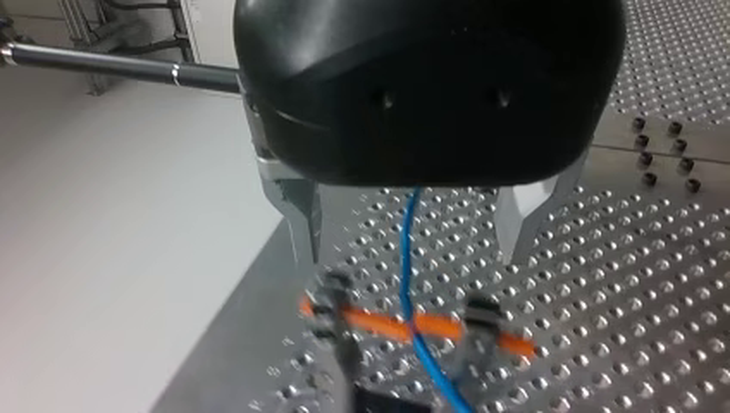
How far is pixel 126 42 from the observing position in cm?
215.1

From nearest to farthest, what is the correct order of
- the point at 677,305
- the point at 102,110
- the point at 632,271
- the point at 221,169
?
the point at 677,305, the point at 632,271, the point at 221,169, the point at 102,110

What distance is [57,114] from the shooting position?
196.0 centimetres

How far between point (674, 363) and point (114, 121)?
2.020 meters

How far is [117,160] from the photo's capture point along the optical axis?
172.2 cm

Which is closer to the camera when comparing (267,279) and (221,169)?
(267,279)

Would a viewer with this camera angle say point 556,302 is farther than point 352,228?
No

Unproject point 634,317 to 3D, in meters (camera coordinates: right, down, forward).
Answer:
(0.151, 0.057, 0.300)

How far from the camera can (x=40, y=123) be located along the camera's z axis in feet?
6.259

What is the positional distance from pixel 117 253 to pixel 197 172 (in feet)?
1.279

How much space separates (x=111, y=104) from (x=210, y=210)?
0.826 meters

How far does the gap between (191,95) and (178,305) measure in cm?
108.3

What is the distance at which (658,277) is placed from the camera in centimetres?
32.4

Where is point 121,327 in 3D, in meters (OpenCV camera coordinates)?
(-0.573, 0.254, 1.215)

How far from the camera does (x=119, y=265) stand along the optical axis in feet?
4.463

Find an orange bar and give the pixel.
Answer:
(379, 324)

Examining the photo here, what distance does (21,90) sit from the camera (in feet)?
6.951

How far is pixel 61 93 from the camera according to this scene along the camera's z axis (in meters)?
2.093
